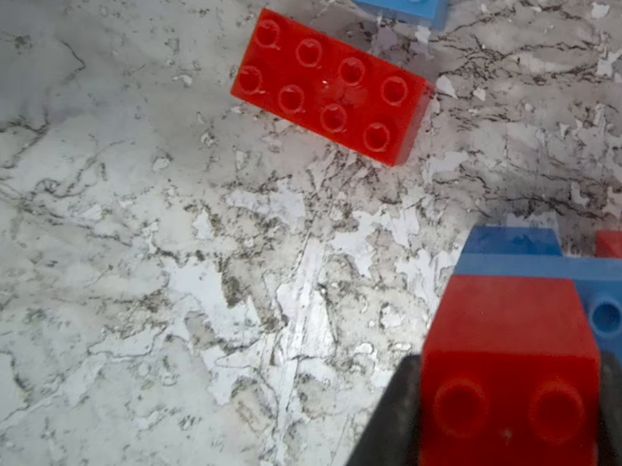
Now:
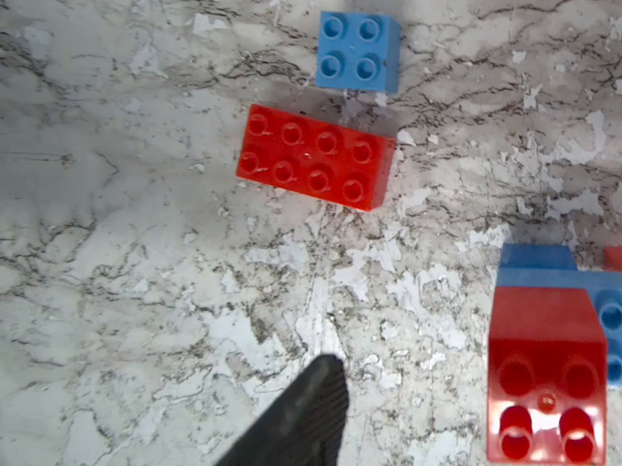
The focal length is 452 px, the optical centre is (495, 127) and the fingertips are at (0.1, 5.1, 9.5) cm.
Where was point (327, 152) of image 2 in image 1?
[350, 83]
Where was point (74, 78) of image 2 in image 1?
out of view
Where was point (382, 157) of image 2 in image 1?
[416, 103]
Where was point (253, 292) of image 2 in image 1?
[230, 242]
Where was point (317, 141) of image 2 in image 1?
[339, 67]
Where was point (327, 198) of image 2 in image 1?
[340, 142]
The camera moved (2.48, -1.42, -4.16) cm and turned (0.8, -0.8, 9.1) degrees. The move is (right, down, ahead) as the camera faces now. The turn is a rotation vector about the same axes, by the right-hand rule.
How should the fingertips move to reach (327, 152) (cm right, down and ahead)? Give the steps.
Same point in image 1: (350, 83)
Lens distortion: small, but non-square pixels can throw off triangulation
Depth by eye ≈ 19.7 cm
Right of the camera = (x - centre x) * depth / focal length = (327 - 495) * 19.7 / 452 = -7.3 cm
Down from the camera = (y - centre y) * depth / focal length = (152 - 127) * 19.7 / 452 = 1.1 cm
From the fingertips = (right, down, depth) - fingertips = (-7.3, 1.1, 19.7) - (0.1, 5.1, 9.5) = (-7.4, -4.0, 10.2) cm
If I closed now, would that point be between the fingertips? no
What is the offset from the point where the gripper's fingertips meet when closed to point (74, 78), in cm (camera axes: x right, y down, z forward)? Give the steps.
Same point in image 1: out of view, so can't triangulate
Depth by eye ≈ 22.9 cm
Right of the camera ≈ -21.5 cm
Down from the camera ≈ -2.4 cm
From the fingertips = (right, down, depth) - fingertips = (-21.5, -2.4, 22.9) - (0.1, 5.1, 9.5) = (-21.6, -7.5, 13.4) cm
If I closed now, would that point be between the fingertips? no
